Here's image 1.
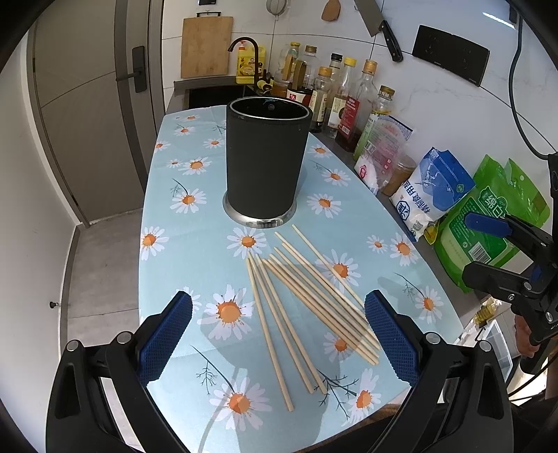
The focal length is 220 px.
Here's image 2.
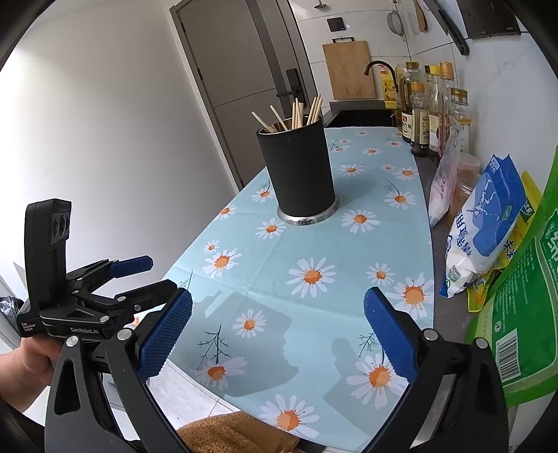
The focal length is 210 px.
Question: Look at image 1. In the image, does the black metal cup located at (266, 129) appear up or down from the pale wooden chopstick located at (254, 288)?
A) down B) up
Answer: B

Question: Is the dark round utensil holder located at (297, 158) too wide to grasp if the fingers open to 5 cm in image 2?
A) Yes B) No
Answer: A

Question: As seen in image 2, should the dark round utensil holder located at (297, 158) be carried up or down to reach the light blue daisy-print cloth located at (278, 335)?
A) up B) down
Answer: B

